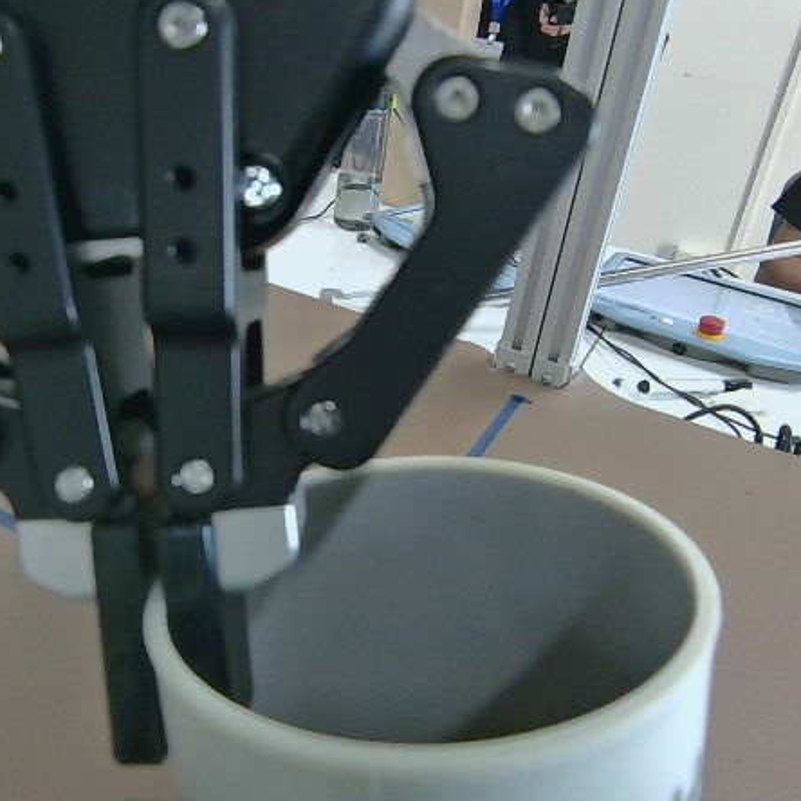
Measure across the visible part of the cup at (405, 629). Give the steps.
Real span ≈ 7.7 cm
Edges: (145, 629), (718, 629)
Span in pixels = 718 - 145 = 573 px
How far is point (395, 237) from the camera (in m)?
1.22
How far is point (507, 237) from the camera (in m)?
0.11
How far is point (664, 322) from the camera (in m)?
1.03
